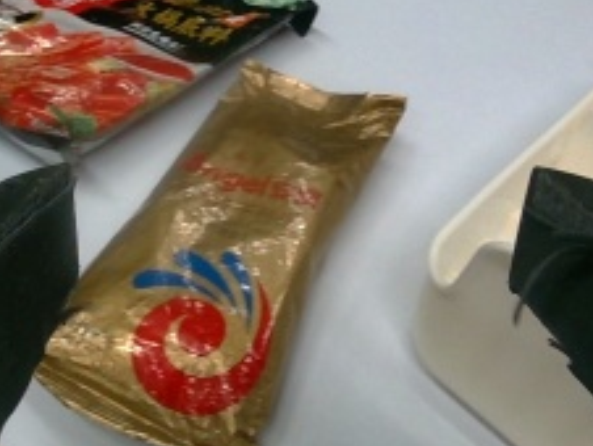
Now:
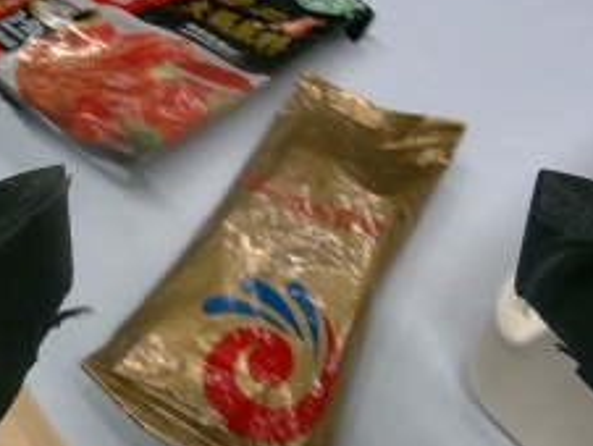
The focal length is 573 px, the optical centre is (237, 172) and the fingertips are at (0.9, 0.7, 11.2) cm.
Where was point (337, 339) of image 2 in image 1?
[272, 305]
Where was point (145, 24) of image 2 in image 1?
[89, 24]
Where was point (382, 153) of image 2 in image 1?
[324, 131]
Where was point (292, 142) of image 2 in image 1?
[232, 124]
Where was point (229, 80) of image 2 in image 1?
[170, 69]
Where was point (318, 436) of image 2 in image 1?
[252, 404]
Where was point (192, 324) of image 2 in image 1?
[122, 298]
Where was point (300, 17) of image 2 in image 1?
[245, 12]
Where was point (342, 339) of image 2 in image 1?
[278, 305]
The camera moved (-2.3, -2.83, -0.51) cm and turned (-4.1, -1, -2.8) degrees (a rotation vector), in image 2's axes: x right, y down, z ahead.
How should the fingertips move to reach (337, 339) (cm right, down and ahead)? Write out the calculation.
Same point in image 1: (272, 305)
Lens distortion: small
Without the rotation = (272, 305) rotated by (4.1, 1, 2.8) degrees = (276, 264)
Parallax in y = 264 - 339 = -75 px
Pixels from centre = 264 - 172 = 92 px
Depth = (focal length * move down - pixels from centre * move ahead) / parallax = (573 * (-2.83) - 92 * (-0.51)) / (-75) = (-1621.59 - (-46.92)) / (-75) = -1574.67 / (-75) = 21.0 cm
Right of the camera = (x - centre x) * depth / focal length = (337 - 237) * 21.0 / 573 = 3.7 cm
Down from the camera = (y - centre y) * depth / focal length = (339 - 172) * 21.0 / 573 = 6.1 cm
From the fingertips = (right, down, depth) - fingertips = (3.7, 6.1, 21.0) - (0.9, 0.7, 11.2) = (2.8, 5.4, 9.8) cm
Between the fingers? no
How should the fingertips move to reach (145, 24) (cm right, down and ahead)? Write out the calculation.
Same point in image 1: (89, 24)
Lens distortion: small
Without the rotation = (89, 24) rotated by (4.1, 1, 2.8) degrees = (105, -27)
Parallax in y = -27 - 24 = -51 px
Pixels from centre = -27 - 172 = -199 px
Depth = (focal length * move down - pixels from centre * move ahead) / parallax = (573 * (-2.83) - (-199) * (-0.51)) / (-51) = (-1621.59 - 101.49) / (-51) = -1723.08 / (-51) = 33.8 cm
Right of the camera = (x - centre x) * depth / focal length = (145 - 237) * 33.8 / 573 = -5.4 cm
Down from the camera = (y - centre y) * depth / focal length = (24 - 172) * 33.8 / 573 = -8.7 cm
From the fingertips = (right, down, depth) - fingertips = (-5.4, -8.7, 33.8) - (0.9, 0.7, 11.2) = (-6.3, -9.4, 22.6) cm
Between the fingers? no
